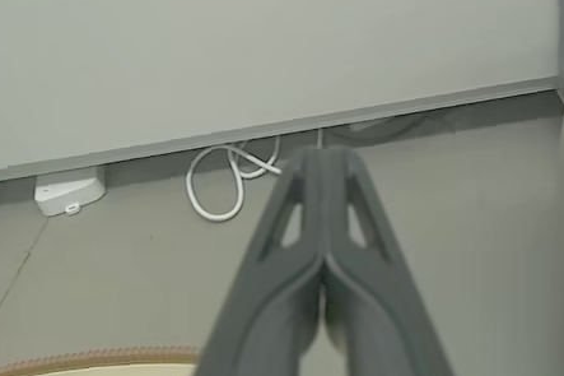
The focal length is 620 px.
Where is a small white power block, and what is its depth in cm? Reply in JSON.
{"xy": [70, 188], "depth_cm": 89.0}
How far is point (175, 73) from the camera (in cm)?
77.4
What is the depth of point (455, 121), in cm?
87.3
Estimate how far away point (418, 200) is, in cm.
77.4
